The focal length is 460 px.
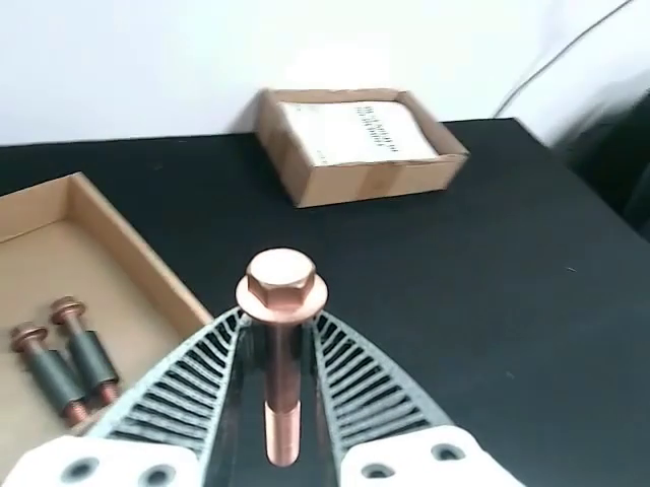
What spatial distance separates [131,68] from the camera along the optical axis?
1.401 feet

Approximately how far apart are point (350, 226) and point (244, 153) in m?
0.14

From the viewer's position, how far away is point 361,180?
0.47 m

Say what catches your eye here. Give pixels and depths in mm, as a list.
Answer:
- open cardboard box (112, 253): 373 mm
- copper bolt (276, 351): 121 mm

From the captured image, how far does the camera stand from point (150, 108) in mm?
461

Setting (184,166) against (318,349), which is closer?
(318,349)

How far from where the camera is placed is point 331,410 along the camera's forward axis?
8.8 cm

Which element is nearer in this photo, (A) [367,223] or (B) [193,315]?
(B) [193,315]

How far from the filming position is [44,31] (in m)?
0.38

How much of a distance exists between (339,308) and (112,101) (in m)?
0.29

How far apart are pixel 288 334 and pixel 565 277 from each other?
496 millimetres

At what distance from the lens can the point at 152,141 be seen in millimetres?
464

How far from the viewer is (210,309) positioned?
14.27 inches

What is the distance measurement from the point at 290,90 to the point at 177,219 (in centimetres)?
21.5

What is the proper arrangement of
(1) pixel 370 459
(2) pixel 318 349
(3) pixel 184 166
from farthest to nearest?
(3) pixel 184 166 → (2) pixel 318 349 → (1) pixel 370 459

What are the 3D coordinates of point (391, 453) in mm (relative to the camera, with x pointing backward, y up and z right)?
(-74, -35, 12)

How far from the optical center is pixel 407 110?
60.7cm

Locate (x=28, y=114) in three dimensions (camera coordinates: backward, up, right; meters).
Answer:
(-0.420, 0.110, -0.261)
